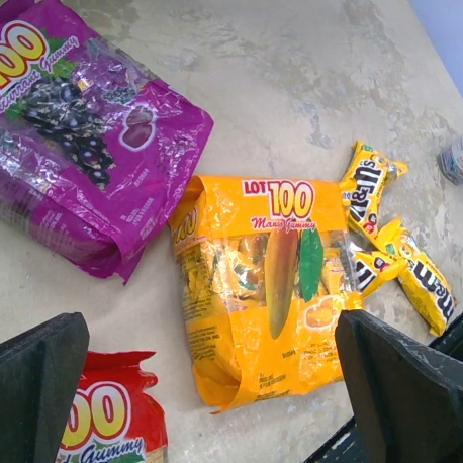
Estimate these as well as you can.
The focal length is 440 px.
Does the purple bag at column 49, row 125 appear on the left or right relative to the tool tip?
Left, as far as I can tell.
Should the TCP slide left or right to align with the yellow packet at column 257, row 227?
For the yellow packet at column 257, row 227, it's right.
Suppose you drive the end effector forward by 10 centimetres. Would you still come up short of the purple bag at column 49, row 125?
Yep
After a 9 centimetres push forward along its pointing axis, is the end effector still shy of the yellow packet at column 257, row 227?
Yep
